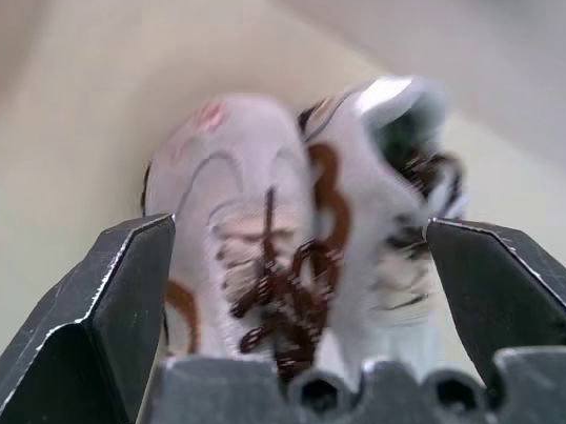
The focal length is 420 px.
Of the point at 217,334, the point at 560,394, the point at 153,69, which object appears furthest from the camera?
the point at 153,69

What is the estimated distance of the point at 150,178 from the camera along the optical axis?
162 millimetres

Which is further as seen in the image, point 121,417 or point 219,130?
point 219,130

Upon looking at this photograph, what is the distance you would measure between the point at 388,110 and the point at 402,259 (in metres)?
0.059

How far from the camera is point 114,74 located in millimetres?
167

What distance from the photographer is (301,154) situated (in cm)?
16.3

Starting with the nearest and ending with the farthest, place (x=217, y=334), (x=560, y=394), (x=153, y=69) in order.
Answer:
(x=560, y=394), (x=217, y=334), (x=153, y=69)

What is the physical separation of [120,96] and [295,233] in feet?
0.304

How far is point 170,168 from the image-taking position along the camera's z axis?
15.8 centimetres

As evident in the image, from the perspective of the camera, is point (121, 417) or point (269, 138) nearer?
point (121, 417)

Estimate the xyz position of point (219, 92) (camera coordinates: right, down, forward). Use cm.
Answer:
(-2.8, -5.4, 18.4)

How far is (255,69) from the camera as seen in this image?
19.5 centimetres

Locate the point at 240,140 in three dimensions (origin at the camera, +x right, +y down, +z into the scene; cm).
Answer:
(-1.5, -2.6, 14.9)

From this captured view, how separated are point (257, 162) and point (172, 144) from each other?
39mm

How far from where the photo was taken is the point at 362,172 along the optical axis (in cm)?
15.4

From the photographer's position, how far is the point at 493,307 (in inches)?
3.12

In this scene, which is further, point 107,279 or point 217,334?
point 217,334

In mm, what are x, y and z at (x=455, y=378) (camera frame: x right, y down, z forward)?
(23, 23, 57)

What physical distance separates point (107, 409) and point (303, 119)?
0.495 ft

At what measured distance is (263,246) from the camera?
134 mm

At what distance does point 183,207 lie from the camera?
147 mm

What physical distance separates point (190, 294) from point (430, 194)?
0.094m

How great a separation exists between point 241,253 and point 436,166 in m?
0.084
